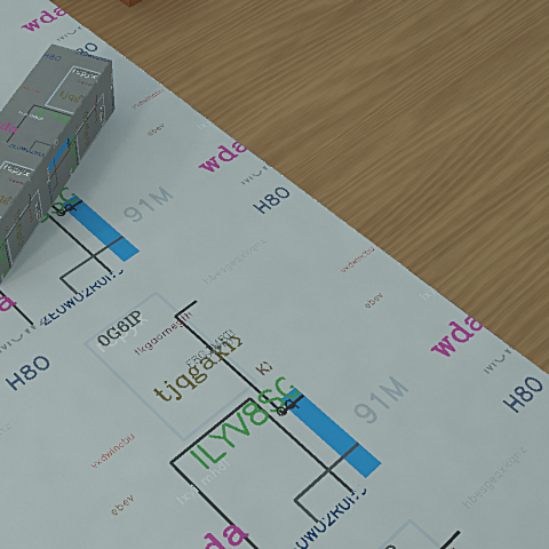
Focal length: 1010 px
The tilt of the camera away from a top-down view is 38°.
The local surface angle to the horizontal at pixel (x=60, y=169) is 90°.
